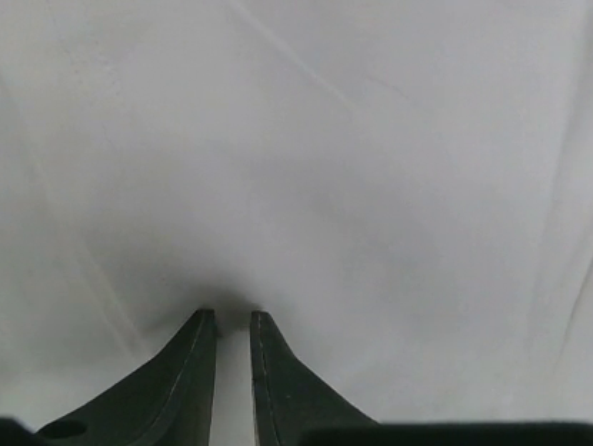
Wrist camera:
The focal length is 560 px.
**If I'm looking through this camera, how far away is the spot at pixel <589, 96>?**
6.3in

**Identify the one closer to the camera: the spot at pixel <556, 386> or the spot at pixel <76, 163>.**
The spot at pixel <76, 163>

**In this picture, how far from the camera is the spot at pixel <206, 80>?**
5.3in

